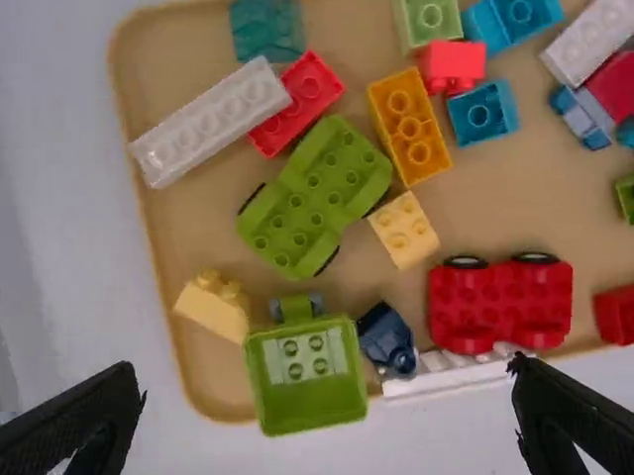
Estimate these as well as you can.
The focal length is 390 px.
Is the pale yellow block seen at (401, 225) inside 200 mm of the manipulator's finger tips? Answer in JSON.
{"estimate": true}
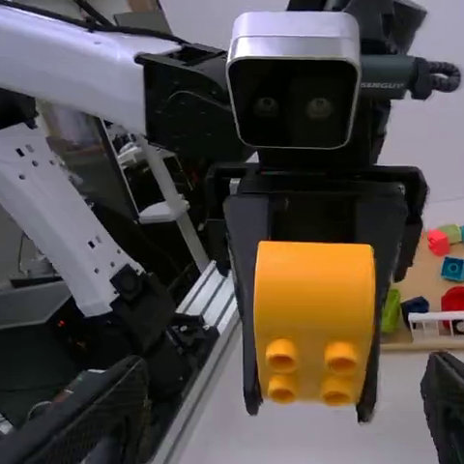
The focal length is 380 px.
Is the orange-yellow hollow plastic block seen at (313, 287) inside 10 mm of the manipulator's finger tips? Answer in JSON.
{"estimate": false}
